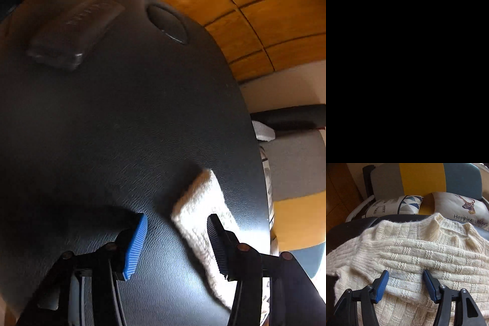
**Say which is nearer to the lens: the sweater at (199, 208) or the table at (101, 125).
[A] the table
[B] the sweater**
[A]

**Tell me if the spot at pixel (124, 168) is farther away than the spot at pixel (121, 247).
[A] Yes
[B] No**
[A]

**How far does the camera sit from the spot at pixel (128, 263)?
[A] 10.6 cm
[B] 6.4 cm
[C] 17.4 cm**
[B]

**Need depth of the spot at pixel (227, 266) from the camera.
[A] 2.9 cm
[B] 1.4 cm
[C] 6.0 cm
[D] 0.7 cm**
[C]

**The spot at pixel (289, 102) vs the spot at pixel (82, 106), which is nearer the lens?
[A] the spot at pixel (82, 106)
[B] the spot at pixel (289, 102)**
[A]

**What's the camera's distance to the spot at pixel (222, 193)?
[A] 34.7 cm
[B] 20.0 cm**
[B]

